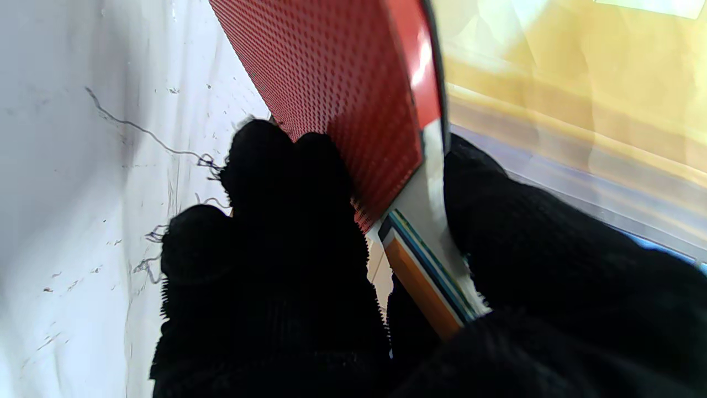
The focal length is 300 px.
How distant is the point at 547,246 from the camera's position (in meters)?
0.06

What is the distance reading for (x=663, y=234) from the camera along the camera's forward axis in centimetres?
46.5

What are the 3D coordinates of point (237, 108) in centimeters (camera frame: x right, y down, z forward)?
(-12.3, -9.7, 32.6)

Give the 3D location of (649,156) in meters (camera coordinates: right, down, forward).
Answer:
(0.470, -0.067, 0.468)

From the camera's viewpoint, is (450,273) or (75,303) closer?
(450,273)

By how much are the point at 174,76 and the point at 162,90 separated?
16 millimetres

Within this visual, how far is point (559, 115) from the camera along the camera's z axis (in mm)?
479

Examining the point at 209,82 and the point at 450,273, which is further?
the point at 209,82

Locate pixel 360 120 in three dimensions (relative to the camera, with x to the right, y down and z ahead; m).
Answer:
(0.003, -0.023, 0.090)

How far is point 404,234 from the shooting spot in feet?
0.31

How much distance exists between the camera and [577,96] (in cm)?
47.9

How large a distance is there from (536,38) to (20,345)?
26.99 inches

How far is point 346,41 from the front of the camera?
7.9cm

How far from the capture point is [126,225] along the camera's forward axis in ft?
0.75

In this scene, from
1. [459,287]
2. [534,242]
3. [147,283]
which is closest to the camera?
[534,242]

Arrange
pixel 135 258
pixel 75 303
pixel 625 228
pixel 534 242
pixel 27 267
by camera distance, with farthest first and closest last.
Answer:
pixel 625 228 > pixel 135 258 > pixel 75 303 > pixel 27 267 > pixel 534 242

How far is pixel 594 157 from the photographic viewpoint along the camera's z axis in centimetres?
47.4

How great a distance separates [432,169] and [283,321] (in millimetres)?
54

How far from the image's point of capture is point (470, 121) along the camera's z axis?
48.2 cm

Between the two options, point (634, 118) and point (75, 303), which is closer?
point (75, 303)

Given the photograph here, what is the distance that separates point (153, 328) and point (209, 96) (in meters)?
0.25

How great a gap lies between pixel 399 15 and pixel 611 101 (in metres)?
0.59

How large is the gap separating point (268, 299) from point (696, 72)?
728 millimetres
